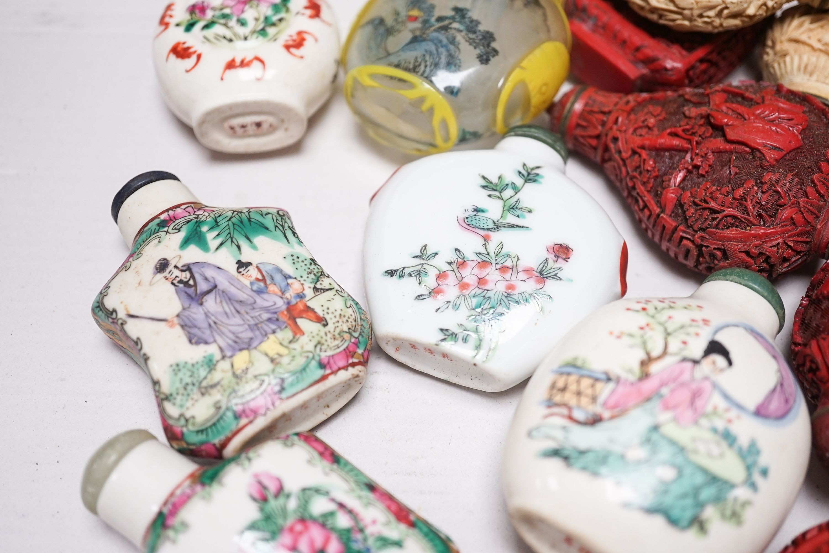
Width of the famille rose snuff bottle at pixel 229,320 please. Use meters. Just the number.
0.040
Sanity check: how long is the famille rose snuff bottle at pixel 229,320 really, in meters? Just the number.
0.059
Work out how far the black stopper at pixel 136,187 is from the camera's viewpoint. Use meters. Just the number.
0.237
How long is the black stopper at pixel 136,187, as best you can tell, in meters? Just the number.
0.015
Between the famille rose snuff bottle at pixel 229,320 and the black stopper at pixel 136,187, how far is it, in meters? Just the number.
0.043
